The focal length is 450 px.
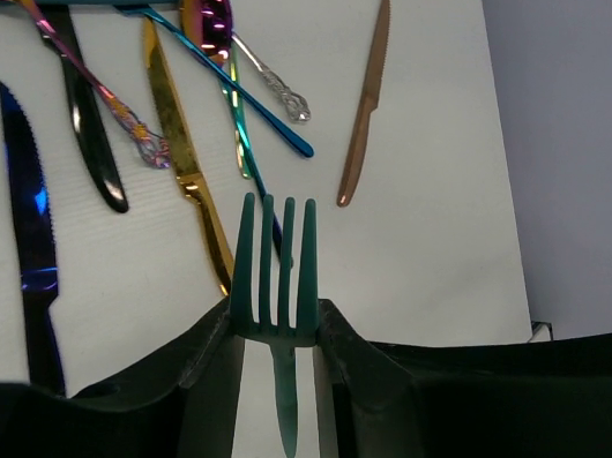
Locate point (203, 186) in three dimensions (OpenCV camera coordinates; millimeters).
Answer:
(-69, -29, 306)

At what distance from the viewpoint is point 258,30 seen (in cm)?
34.2

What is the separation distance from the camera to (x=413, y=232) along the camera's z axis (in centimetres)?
45.9

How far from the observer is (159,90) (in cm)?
28.8

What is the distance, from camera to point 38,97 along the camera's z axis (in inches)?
9.66

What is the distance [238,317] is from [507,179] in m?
0.55

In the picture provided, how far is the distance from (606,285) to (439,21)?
40.6 cm

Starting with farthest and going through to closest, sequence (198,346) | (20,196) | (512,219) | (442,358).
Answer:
(512,219) → (20,196) → (442,358) → (198,346)

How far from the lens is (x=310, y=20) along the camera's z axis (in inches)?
14.76

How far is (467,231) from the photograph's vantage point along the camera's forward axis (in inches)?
20.62

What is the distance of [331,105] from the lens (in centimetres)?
38.9

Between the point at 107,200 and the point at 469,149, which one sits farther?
the point at 469,149

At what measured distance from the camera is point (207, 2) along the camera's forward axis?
290mm

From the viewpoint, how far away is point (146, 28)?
11.16 inches

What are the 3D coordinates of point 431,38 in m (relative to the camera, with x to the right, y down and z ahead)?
(0.131, -0.199, 0.486)

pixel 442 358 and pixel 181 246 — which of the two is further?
pixel 181 246

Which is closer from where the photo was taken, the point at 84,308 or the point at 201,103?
the point at 84,308

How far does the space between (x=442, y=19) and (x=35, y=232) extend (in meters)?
0.45

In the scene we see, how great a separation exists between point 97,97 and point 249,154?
107 millimetres

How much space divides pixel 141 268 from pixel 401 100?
30.0 cm

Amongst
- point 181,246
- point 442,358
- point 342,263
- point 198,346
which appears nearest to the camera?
point 198,346

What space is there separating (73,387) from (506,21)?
62.9cm

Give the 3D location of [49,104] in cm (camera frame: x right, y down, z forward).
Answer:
(-14.2, -6.9, 24.9)
